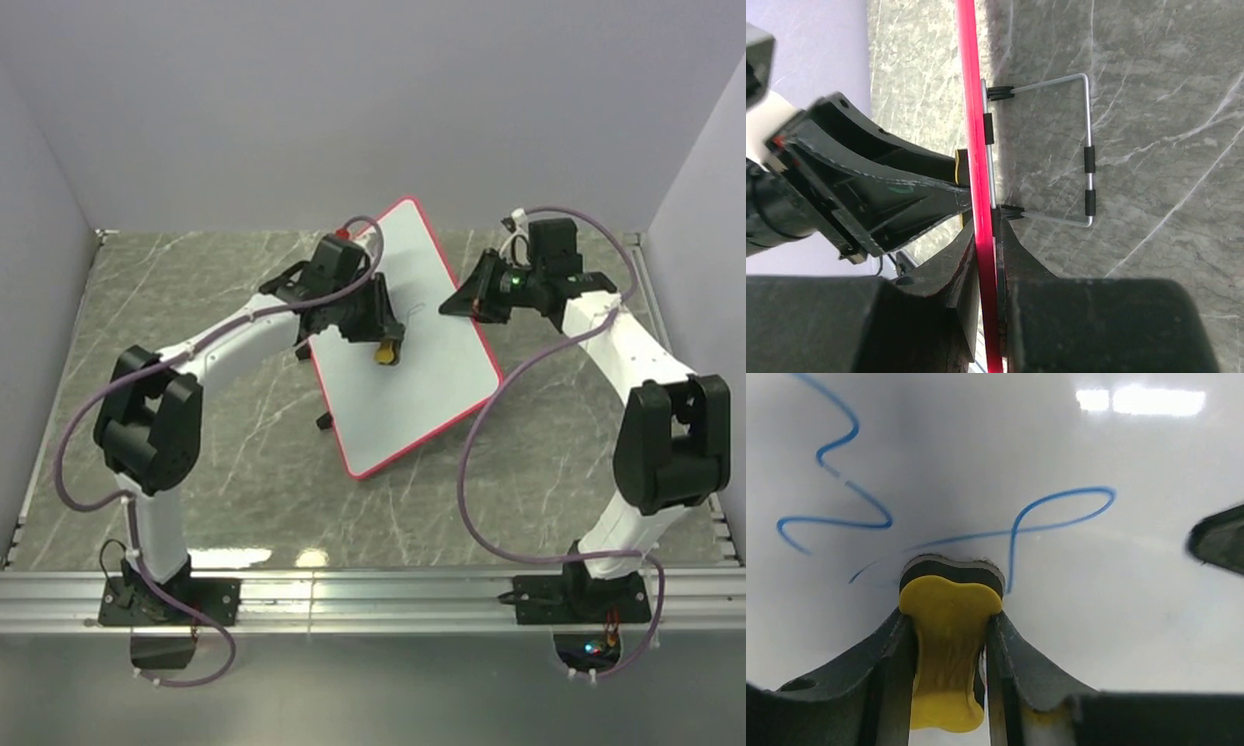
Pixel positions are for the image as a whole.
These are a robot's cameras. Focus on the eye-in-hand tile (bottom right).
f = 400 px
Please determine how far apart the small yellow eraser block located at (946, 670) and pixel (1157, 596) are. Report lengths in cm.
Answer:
8.1 centimeters.
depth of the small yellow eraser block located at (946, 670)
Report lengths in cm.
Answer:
13.4 centimeters.
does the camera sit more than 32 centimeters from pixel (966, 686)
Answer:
Nope.
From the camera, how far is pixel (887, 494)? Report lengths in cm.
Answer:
12.3 centimeters.
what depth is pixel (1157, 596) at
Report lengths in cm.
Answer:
14.7 centimeters.
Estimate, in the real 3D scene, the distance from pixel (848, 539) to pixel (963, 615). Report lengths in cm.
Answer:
4.6 centimeters.
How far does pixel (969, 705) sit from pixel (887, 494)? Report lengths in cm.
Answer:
8.0 centimeters.
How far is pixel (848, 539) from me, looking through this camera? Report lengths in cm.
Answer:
12.9 centimeters.
